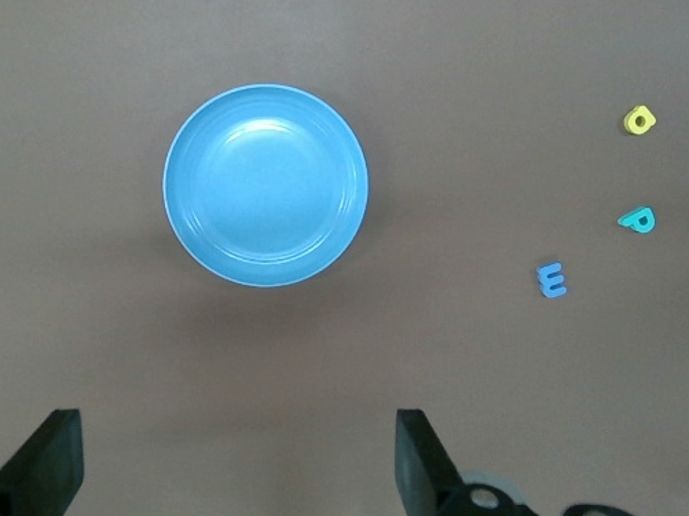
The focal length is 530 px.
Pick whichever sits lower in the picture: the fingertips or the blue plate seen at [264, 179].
The fingertips
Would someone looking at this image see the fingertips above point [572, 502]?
Yes
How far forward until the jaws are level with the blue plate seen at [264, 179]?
~376 millimetres
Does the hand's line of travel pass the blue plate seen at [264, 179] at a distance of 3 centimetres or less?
No
